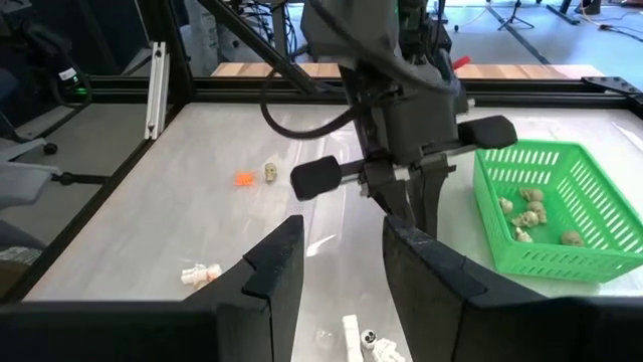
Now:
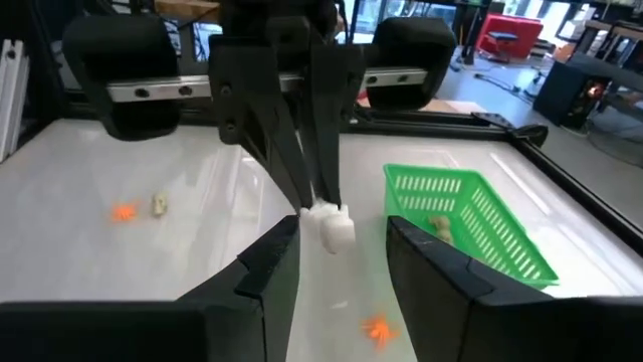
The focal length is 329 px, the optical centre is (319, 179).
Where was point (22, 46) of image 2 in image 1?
[165, 46]
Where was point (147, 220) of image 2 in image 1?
[261, 186]
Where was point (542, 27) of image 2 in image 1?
out of view
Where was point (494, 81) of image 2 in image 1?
[627, 32]
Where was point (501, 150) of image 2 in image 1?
[618, 118]
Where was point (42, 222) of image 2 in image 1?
[189, 185]
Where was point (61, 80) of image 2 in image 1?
[190, 71]
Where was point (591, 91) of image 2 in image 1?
out of view
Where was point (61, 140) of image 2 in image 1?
[193, 120]
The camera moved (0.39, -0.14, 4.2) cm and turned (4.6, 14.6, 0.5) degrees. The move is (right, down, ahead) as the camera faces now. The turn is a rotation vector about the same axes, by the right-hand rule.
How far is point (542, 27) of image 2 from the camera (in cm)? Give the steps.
Same point in image 1: out of view, so can't triangulate
Depth by eye ≈ 364.6 cm
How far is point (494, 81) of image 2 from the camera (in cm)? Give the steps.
Same point in image 1: (627, 32)
Lens distortion: small
Corrected for the turn = (627, 32) rotated by (-4.6, -14.6, -0.5) degrees = (491, 82)
Parallax in x = 491 − 494 = -3 px, too small to triangulate
Depth by eye ≈ 354.4 cm
